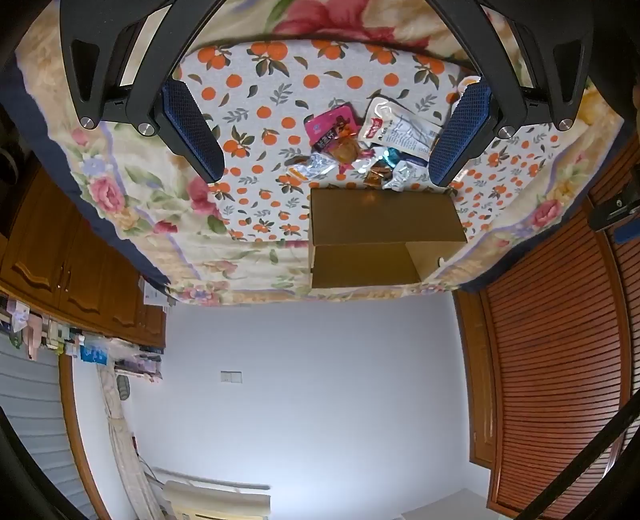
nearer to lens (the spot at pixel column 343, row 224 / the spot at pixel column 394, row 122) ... The spot at pixel column 394, row 122.
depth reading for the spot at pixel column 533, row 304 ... 28.2in.
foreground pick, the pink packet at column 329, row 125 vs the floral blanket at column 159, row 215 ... The pink packet.
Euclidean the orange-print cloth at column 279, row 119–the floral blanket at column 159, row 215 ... 15.8in.
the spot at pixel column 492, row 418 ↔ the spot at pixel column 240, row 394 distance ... 67.3in.
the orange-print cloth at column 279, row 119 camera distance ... 12.3in.
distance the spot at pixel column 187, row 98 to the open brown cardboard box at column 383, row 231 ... 15.4in.
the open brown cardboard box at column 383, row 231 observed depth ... 16.7in.
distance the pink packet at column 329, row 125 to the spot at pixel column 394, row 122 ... 3.8in.
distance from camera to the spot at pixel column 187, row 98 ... 2.6in.
